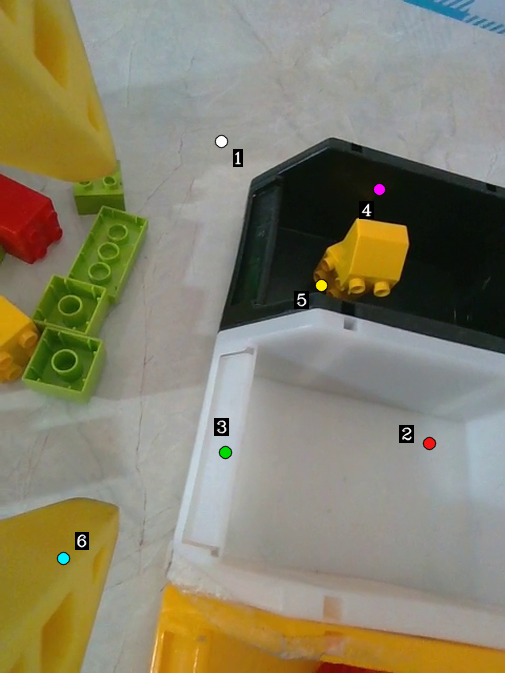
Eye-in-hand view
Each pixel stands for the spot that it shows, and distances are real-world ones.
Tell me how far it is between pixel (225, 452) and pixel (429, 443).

Roughly 14 cm

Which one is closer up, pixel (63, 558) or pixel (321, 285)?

Pixel (63, 558)

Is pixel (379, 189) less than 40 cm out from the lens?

Yes

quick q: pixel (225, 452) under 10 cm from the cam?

No

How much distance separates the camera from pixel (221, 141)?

Roughly 34 cm

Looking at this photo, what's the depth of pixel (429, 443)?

Roughly 26 cm

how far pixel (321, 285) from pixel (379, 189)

Roughly 7 cm

